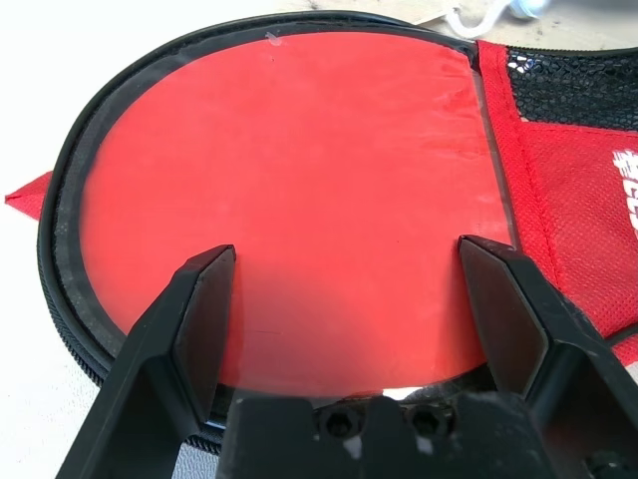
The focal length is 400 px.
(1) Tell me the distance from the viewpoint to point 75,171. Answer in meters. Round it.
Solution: 0.15 m
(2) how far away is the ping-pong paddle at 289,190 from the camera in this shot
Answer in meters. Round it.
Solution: 0.14 m
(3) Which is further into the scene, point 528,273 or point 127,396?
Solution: Point 528,273
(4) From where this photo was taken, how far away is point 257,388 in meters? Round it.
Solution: 0.11 m
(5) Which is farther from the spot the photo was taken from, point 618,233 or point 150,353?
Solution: Point 618,233
